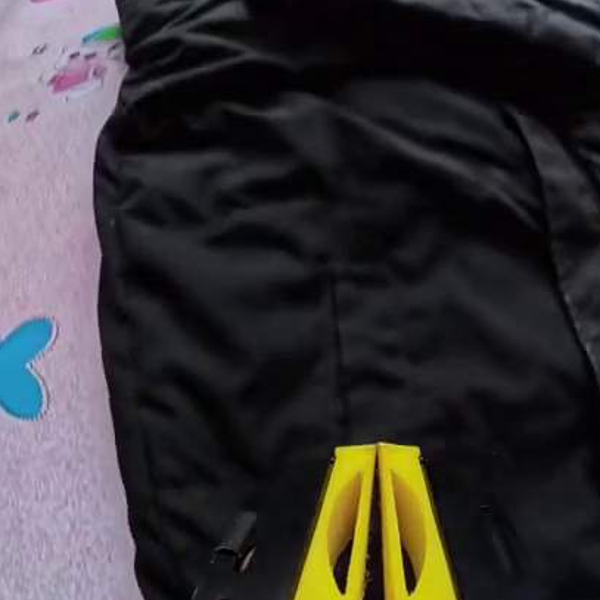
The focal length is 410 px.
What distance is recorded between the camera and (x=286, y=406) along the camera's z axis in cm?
19.4

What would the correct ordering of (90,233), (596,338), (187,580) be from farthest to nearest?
(90,233)
(596,338)
(187,580)

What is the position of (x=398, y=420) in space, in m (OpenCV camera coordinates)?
(0.048, 0.058, 0.192)

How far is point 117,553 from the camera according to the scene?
186mm

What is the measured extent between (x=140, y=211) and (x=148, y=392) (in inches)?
4.05

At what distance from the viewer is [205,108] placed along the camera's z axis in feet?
0.83

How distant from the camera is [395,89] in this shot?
0.26 meters

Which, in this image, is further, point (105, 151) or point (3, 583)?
point (105, 151)

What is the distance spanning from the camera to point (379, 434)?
190mm

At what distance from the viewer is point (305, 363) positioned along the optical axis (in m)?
0.20

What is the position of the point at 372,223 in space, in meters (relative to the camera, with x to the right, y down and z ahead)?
(0.038, -0.043, 0.230)

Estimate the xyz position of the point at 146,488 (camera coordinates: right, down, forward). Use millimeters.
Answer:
(-74, 82, 173)

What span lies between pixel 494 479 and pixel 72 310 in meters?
0.27

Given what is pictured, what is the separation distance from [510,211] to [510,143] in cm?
5.2

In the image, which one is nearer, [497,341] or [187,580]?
[187,580]

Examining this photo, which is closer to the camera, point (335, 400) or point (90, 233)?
point (335, 400)

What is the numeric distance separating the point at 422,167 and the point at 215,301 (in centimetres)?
13.8

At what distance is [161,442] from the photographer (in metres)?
0.18

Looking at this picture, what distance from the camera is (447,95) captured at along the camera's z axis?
26.0 cm

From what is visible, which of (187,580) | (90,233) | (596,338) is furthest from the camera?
(90,233)

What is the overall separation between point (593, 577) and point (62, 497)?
1.002 feet

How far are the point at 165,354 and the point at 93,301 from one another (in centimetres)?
8.5

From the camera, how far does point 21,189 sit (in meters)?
0.29
